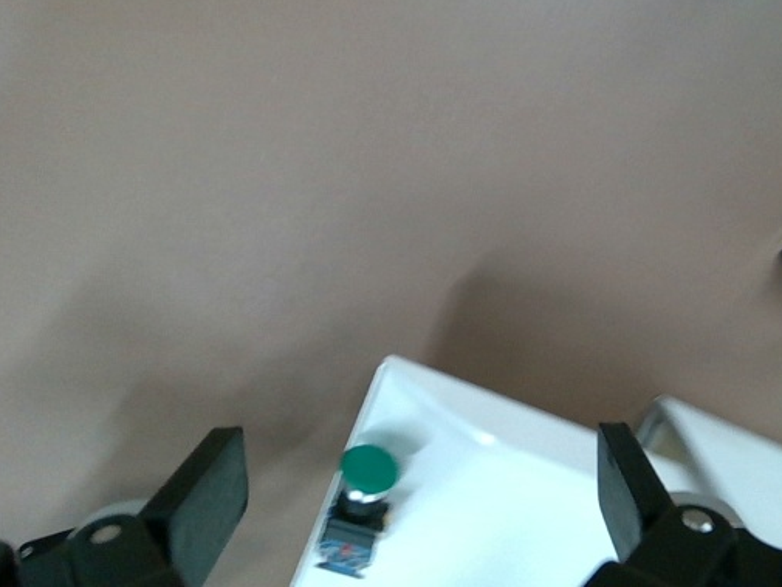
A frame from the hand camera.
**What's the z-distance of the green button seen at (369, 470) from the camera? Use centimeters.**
about 36.9 centimeters

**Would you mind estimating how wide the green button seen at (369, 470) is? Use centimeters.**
about 3.4 centimeters

